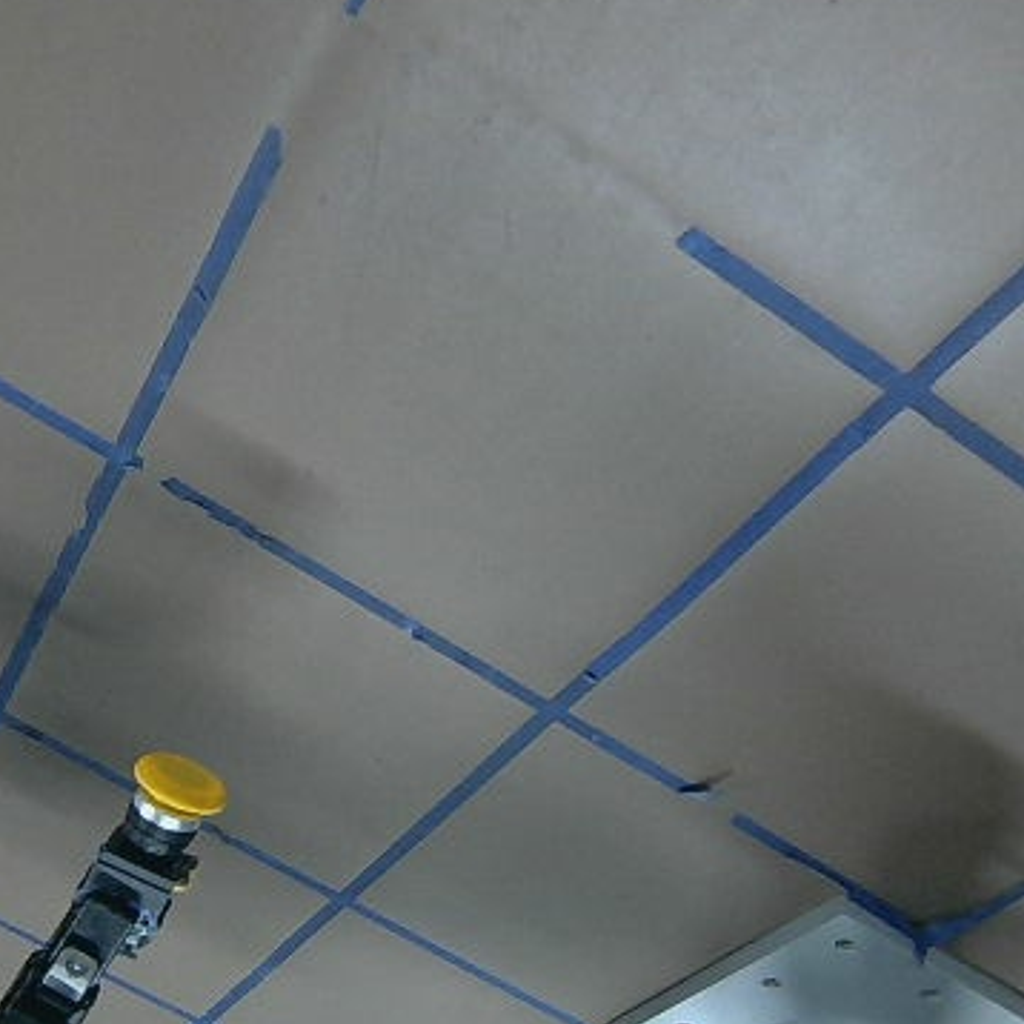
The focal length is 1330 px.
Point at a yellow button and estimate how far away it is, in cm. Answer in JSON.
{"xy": [175, 785], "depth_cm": 59.2}
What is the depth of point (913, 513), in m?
0.525
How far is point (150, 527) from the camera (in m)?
0.636
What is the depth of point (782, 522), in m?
0.544
